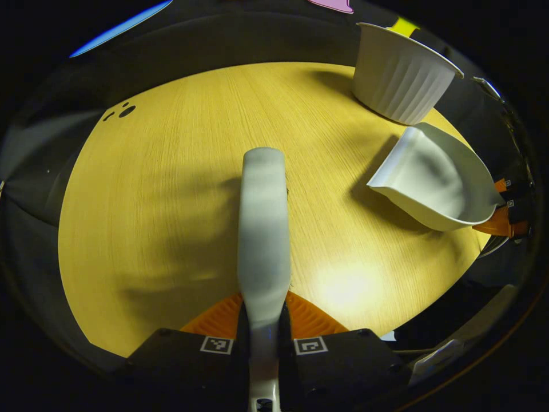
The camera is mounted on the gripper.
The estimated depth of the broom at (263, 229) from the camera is 11.3cm.
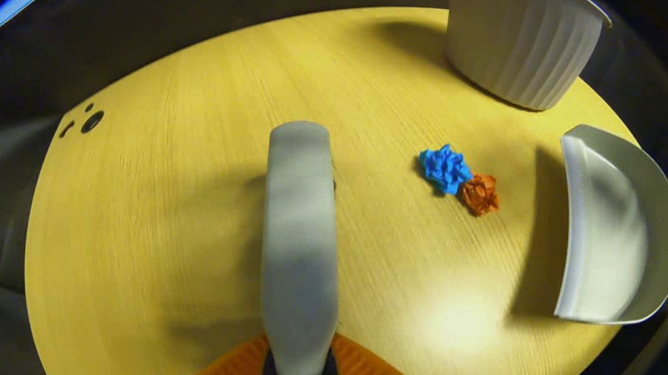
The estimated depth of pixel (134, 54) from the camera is 28.9cm.
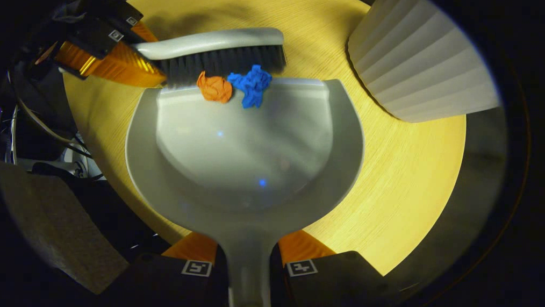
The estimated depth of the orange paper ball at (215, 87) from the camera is 13.9cm.
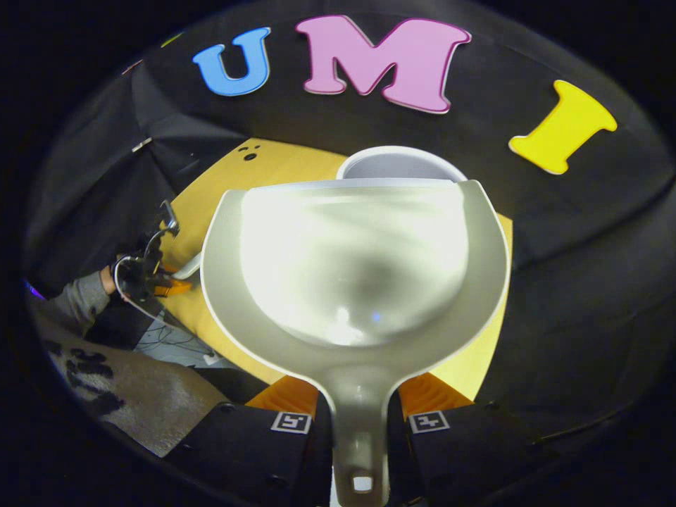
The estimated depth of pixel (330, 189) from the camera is 16.6cm.
